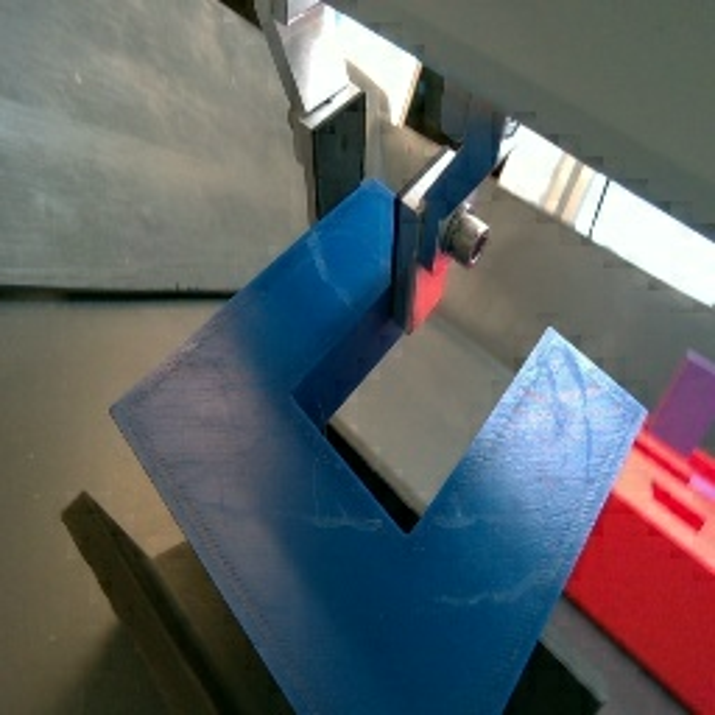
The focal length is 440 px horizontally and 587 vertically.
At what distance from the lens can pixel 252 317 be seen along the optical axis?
6.98 inches

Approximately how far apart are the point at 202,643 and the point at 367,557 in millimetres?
52

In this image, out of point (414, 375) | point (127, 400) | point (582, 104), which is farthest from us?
point (414, 375)

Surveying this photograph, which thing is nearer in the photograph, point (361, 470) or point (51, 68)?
point (361, 470)

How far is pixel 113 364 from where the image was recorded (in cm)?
21.5

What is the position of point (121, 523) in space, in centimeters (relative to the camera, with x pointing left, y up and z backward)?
(8.0, -4.4, -15.2)

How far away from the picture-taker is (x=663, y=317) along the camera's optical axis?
0.461m

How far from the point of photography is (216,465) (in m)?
0.150

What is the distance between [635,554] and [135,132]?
13.75 inches

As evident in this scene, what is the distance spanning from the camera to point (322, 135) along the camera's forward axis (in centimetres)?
18.6

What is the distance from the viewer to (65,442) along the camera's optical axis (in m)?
0.167

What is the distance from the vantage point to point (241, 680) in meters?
0.124

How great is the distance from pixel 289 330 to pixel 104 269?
0.475 ft

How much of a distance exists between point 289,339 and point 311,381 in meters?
0.016

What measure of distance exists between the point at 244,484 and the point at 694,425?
1.165 ft

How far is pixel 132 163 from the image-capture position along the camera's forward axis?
282mm

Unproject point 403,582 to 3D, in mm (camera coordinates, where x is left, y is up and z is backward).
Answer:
(-17, -52, -134)

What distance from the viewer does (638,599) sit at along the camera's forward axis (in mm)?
217

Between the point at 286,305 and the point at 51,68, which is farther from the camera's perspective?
the point at 51,68

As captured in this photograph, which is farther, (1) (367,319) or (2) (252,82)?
(2) (252,82)

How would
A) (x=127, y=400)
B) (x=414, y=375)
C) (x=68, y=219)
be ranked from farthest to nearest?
(x=414, y=375) → (x=68, y=219) → (x=127, y=400)

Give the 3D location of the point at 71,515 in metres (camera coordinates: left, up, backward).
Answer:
(0.067, -0.029, -0.104)

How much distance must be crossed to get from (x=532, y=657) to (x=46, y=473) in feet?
0.546
